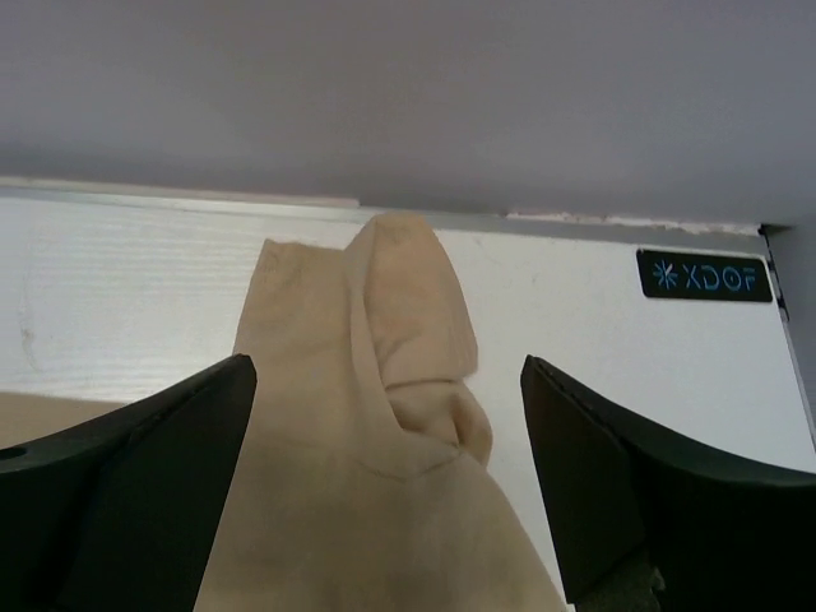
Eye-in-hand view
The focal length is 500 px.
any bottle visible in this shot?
No, no bottle.
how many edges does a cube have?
A cube has 12 edges.
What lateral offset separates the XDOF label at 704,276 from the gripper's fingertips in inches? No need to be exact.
Right: 8in
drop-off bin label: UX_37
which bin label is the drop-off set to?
The drop-off bin label is UX_37.
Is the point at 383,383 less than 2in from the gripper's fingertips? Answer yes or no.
No
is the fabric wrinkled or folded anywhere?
Yes, it's folded and bunched up.
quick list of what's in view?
tan fabric, white surface, grey wall or panel, black XDOF label, two dark gripper fingers
